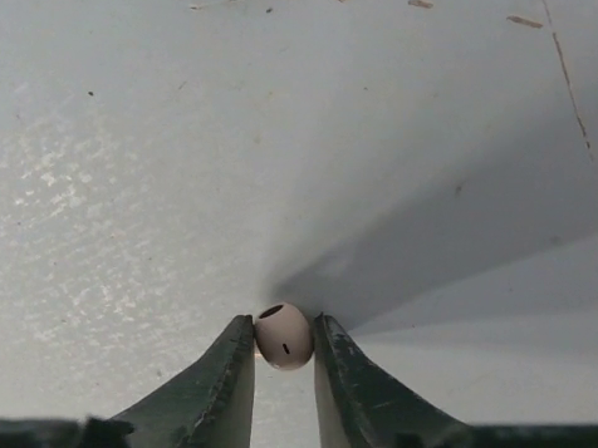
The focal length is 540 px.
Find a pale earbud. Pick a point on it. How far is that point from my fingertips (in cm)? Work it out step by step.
Where the fingertips would meet: at (285, 324), depth ≈ 14.9 cm
Pale earbud: at (280, 328), depth ≈ 14.5 cm
Ahead = object depth − fingertip depth = 14.5 − 14.9 = -0.4 cm
Right of the fingertips ≈ -0.1 cm
Down from the fingertips ≈ 0.1 cm
Total distance = √(ahead² + right² + down²) = √((-0.4)² + (-0.1)² + 0.1²) = 0.4 cm
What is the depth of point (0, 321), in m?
0.192
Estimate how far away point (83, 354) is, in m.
0.188
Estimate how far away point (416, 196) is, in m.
0.122
